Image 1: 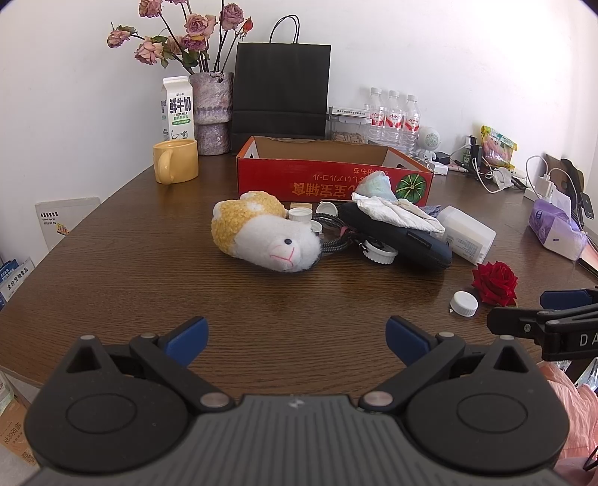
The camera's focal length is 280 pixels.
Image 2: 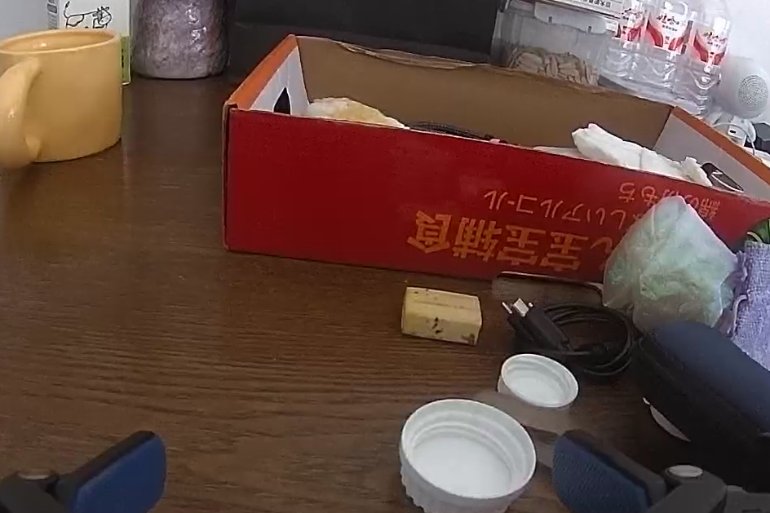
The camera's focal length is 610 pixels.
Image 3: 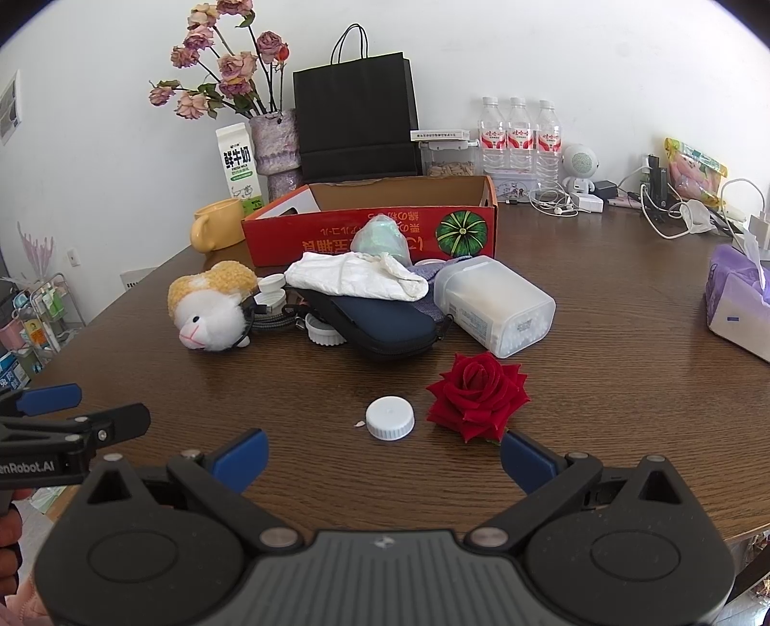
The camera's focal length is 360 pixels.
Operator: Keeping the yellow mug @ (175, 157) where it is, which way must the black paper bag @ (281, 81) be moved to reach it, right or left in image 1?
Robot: Left.
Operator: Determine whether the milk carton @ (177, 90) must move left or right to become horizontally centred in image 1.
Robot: Right.
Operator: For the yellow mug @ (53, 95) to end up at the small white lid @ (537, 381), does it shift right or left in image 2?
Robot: Right.
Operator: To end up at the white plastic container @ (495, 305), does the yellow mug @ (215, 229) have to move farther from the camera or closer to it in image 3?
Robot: Closer.
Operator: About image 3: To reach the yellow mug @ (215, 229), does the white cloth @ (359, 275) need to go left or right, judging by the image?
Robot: Left.
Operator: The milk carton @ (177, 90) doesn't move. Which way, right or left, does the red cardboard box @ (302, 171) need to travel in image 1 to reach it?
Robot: Left.
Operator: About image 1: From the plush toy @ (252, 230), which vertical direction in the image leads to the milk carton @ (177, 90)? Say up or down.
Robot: Up.
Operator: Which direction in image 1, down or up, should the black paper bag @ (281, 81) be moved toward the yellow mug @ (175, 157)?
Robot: Down.
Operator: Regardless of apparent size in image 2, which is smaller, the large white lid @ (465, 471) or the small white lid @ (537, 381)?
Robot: The small white lid.
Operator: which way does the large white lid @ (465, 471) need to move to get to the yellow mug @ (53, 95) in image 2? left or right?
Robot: Left.
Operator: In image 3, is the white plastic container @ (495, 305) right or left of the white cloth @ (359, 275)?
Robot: Right.
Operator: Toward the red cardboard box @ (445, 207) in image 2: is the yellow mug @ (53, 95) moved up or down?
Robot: Down.
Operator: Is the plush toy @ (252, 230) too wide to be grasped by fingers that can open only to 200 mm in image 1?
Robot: No.
